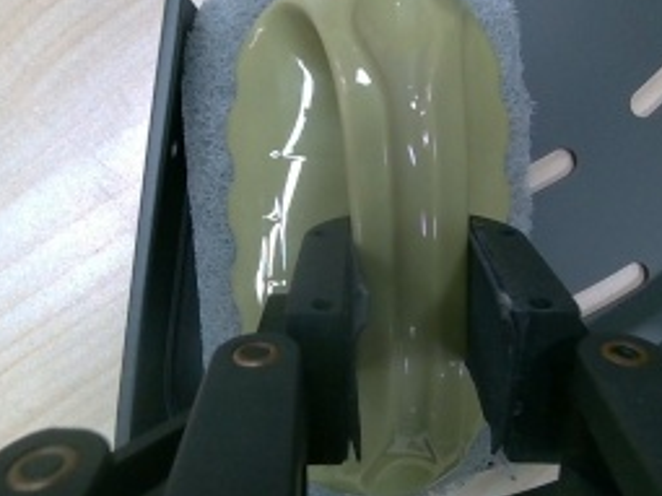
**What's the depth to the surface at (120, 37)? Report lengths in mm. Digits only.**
145

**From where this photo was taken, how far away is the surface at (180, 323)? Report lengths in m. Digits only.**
0.155

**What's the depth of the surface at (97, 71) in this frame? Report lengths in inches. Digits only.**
5.8

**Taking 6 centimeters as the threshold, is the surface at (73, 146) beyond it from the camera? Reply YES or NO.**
YES.

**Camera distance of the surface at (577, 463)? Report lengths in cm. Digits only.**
7.3

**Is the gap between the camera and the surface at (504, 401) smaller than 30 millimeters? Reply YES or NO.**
NO.

